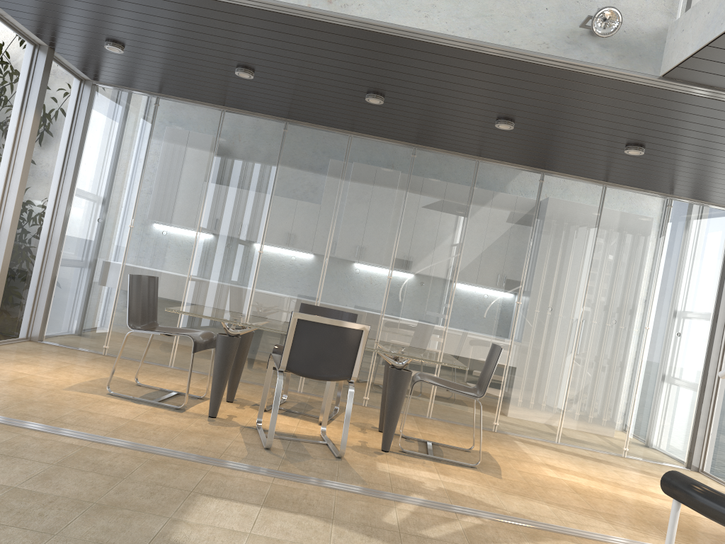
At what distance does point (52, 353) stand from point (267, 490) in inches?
138

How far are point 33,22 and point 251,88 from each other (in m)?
1.74

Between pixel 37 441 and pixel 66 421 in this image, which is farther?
pixel 66 421

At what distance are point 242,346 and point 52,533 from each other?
2877 millimetres

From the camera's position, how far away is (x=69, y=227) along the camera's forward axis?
639 centimetres

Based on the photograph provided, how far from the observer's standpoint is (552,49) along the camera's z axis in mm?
3662

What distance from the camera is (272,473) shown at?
3617 millimetres

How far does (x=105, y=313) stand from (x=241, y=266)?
1433 mm

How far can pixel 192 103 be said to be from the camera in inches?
253

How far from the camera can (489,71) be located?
4070 mm

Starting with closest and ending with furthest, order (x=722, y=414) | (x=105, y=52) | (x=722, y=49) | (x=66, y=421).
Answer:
(x=722, y=49) < (x=66, y=421) < (x=105, y=52) < (x=722, y=414)

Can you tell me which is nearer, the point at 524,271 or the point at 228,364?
the point at 228,364

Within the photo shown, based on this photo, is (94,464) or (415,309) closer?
(94,464)

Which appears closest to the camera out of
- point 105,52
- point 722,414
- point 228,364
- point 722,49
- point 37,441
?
point 722,49

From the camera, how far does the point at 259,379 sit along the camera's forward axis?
20.8 feet

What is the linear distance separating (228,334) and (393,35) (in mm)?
2403

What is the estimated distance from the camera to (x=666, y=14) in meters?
3.67

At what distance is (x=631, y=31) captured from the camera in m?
3.67

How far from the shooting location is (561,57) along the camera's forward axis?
144 inches

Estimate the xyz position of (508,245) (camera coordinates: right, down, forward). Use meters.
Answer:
(1.49, -0.27, 6.38)

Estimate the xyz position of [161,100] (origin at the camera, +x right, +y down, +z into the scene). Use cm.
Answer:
(-205, -174, 638)

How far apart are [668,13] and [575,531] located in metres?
3.07

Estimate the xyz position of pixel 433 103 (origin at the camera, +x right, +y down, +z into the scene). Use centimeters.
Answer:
(56, -133, 495)
